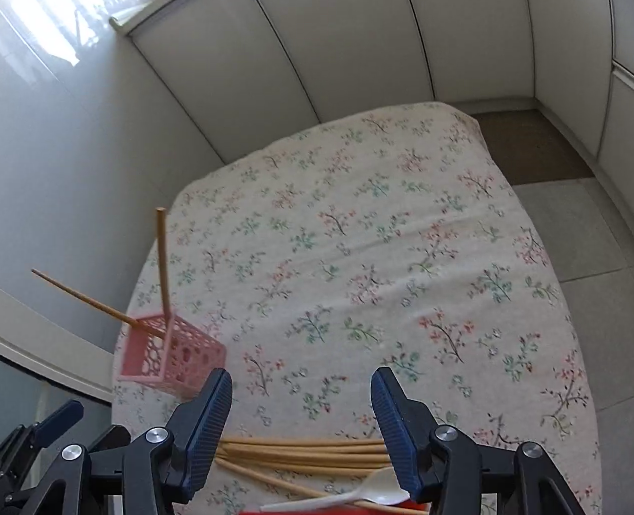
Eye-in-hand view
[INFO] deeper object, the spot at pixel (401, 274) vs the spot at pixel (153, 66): The spot at pixel (153, 66)
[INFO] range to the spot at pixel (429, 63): 78.6 cm
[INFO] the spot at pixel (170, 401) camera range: 33.6 cm
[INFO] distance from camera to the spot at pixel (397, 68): 81.5 cm
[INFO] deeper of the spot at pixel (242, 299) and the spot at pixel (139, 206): The spot at pixel (139, 206)
